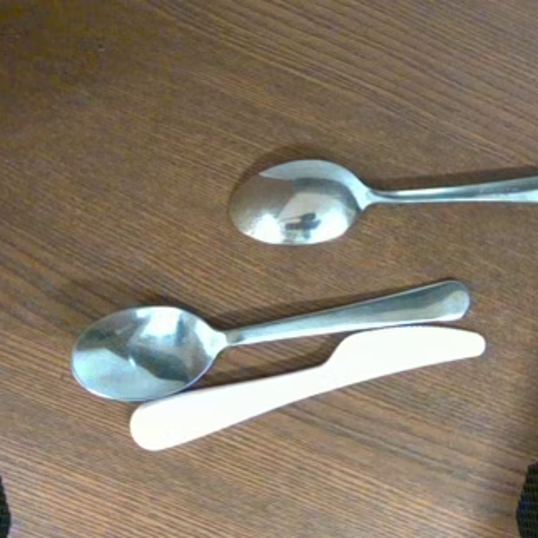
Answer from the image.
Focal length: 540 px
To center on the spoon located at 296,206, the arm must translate right.
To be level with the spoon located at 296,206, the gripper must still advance 188 millimeters.
